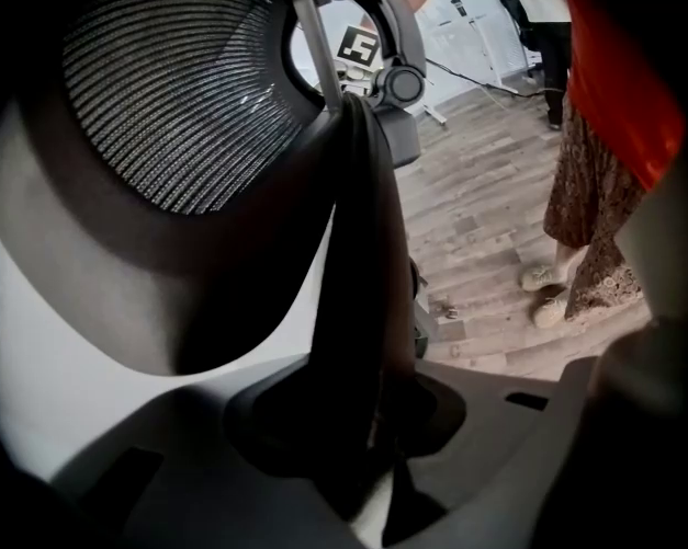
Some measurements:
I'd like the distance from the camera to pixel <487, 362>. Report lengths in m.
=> 0.596 m.
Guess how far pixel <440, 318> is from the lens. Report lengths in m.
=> 0.835 m.
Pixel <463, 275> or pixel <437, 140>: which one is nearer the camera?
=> Pixel <463, 275>.
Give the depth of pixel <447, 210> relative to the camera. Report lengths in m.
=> 0.986 m.
